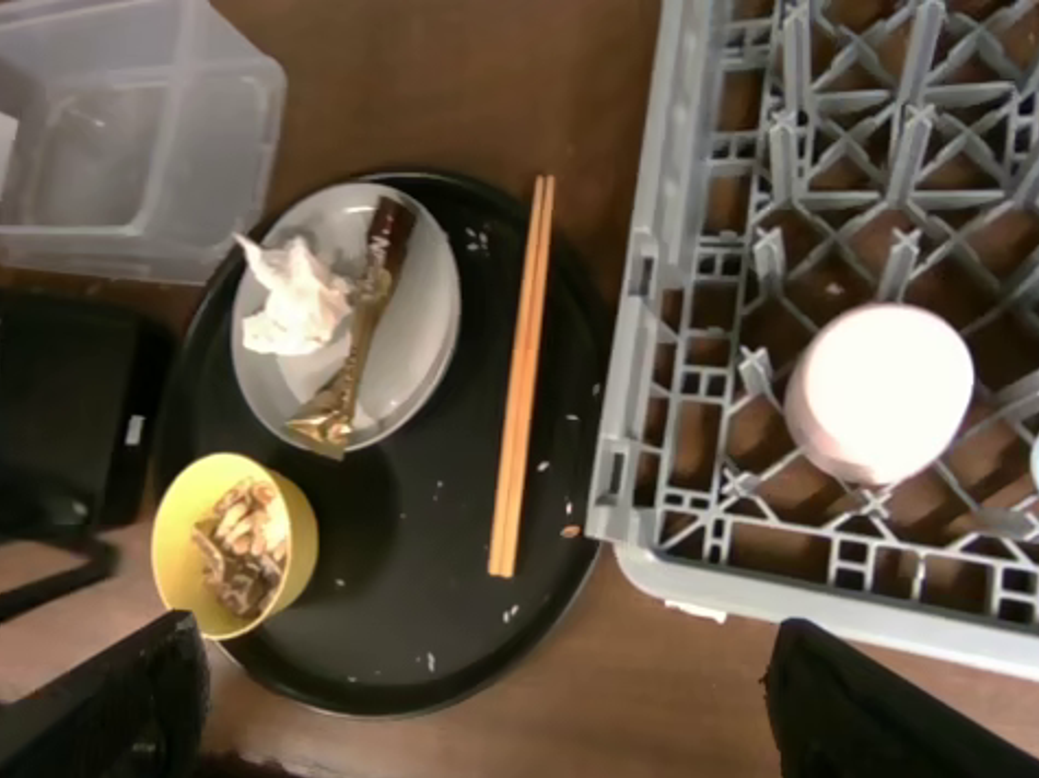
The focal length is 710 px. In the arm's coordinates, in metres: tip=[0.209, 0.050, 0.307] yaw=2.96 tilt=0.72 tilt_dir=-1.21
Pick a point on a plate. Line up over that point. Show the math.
Plate: pixel (418, 326)
Where the gripper would land: (722, 551)
Error right in the image: about -0.191 m
Error up in the image: about 0.142 m
Image right, in the arm's axes = (cos(yaw), sin(yaw)) = (cos(2.96), sin(2.96)) = (-0.984, 0.181)
Image up, in the arm's axes = (-sin(yaw), cos(yaw)) = (-0.181, -0.984)
Move = error right * image right + error up * image up = -0.191 * (-0.984, 0.181) + 0.142 * (-0.181, -0.984) = (0.162, -0.174) m
New position = tip + move = (0.209, 0.050) + (0.162, -0.174) = (0.371, -0.124) m
Length of the move = sqrt(0.162^2 + (-0.174)^2) = 0.238 m
Lined up already (within 0.02 m)? 0.238 >= 0.02, so no
